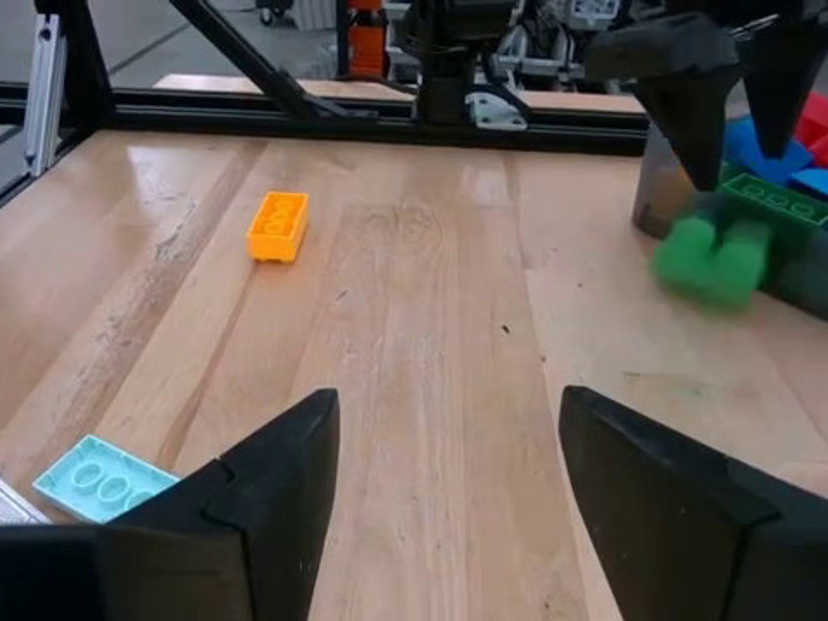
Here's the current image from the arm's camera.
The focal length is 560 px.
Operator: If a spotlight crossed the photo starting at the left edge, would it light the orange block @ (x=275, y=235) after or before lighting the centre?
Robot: before
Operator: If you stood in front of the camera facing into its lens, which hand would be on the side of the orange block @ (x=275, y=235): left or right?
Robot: right
